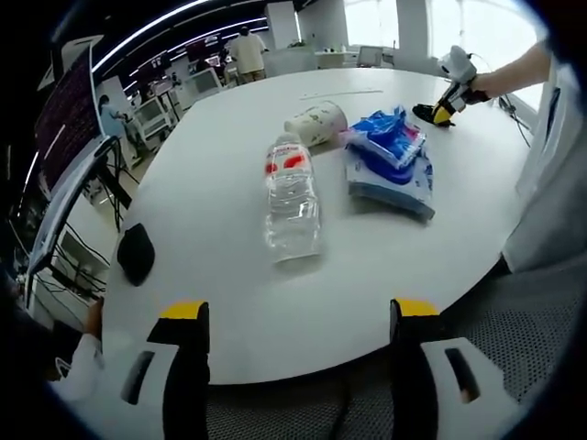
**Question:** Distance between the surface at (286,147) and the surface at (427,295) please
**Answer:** 8.3 inches

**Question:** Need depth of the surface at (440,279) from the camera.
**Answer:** 5.7 inches

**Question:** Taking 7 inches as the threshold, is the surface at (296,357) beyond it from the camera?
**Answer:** no

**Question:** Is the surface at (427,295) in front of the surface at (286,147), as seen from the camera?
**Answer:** yes

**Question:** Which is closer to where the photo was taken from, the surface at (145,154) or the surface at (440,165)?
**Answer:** the surface at (440,165)

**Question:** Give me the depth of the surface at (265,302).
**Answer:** 6.3 inches

